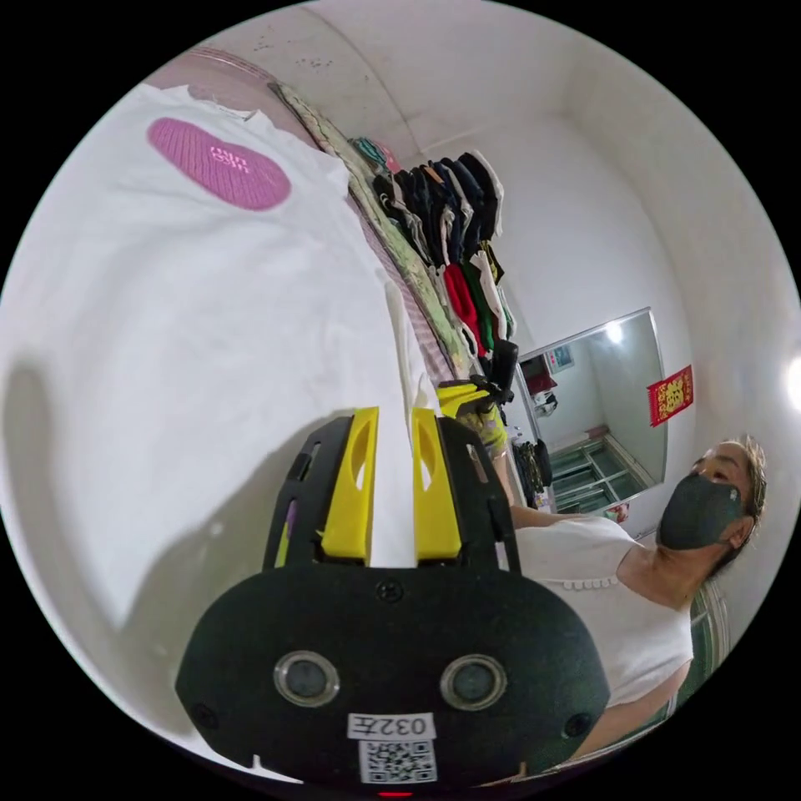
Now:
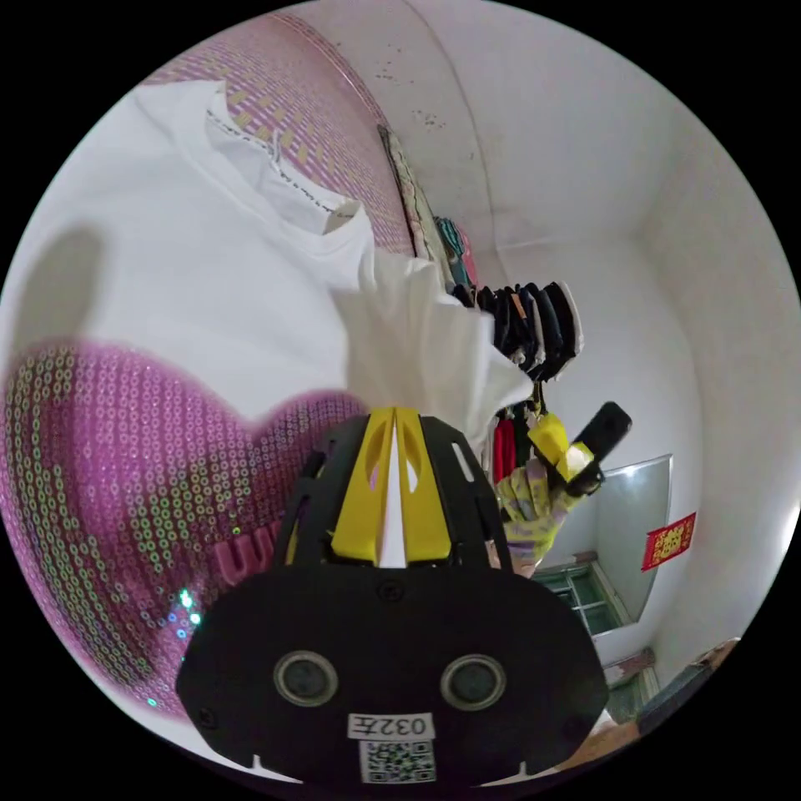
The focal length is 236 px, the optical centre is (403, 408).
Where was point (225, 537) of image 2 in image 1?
moved
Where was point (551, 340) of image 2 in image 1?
[471, 192]
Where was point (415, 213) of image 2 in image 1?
[322, 135]
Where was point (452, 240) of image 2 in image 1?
[372, 153]
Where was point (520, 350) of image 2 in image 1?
[447, 208]
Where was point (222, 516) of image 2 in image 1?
moved
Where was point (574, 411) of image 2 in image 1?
[539, 279]
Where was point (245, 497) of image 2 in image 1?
moved
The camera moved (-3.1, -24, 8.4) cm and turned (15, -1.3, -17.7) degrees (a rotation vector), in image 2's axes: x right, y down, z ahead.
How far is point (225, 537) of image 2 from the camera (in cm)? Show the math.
Same point in image 1: it moved, so can't triangulate
Depth by eye ~ 6.7 cm
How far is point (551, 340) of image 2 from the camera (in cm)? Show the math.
Same point in image 1: (471, 192)
Lens distortion: too large to triangulate
Depth by eye ~ 63.8 cm
